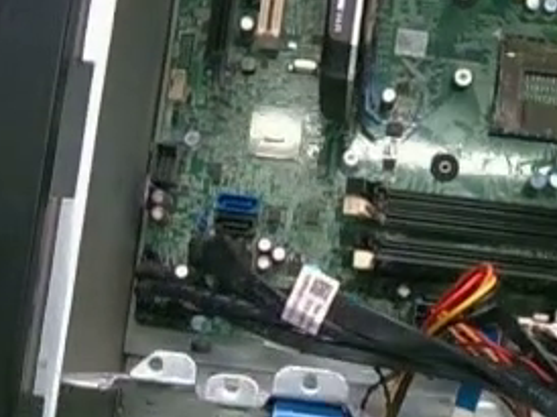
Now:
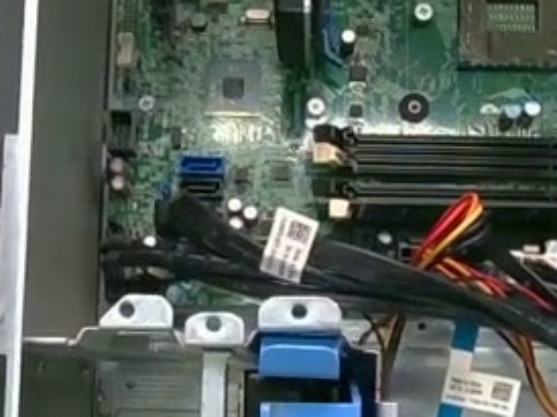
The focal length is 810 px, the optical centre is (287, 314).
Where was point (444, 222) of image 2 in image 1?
[459, 289]
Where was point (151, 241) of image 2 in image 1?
[183, 270]
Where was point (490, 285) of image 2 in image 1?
[497, 353]
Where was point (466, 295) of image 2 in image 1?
[472, 363]
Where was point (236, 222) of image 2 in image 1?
[264, 262]
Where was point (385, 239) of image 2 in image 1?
[403, 292]
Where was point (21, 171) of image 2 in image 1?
[74, 234]
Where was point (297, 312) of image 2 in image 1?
[308, 383]
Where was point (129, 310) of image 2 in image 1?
[158, 364]
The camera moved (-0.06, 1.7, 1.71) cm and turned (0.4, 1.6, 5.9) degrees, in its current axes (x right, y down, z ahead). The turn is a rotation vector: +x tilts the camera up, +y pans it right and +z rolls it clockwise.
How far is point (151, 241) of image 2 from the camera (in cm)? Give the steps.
Same point in image 1: (183, 270)
Lens distortion: small
With the camera's turn undone = (183, 270) rotated by (-0.4, -1.6, -5.9) degrees = (156, 288)
Disparity in y = 288 − 241 = 47 px
Pixels from centre = 288 − 314 = -26 px
Depth = (focal length × move down − pixels from centre × move ahead) / disparity = (810 × 1.7 − (-26) × 1.71) / 47 = (1377 − (-44.46)) / 47 = 1421.46 / 47 = 30.2 cm
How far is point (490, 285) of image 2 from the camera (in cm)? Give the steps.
Same point in image 1: (497, 353)
Lens distortion: small
With the camera's turn undone = (497, 353) rotated by (-0.4, -1.6, -5.9) degrees = (476, 338)
Disparity in y = 338 − 285 = 53 px
Pixels from centre = 338 − 314 = 24 px
Depth = (focal length × move down − pixels from centre × move ahead) / disparity = (810 × 1.7 − 24 × 1.71) / 53 = (1377 − 41.04) / 53 = 1335.96 / 53 = 25.2 cm
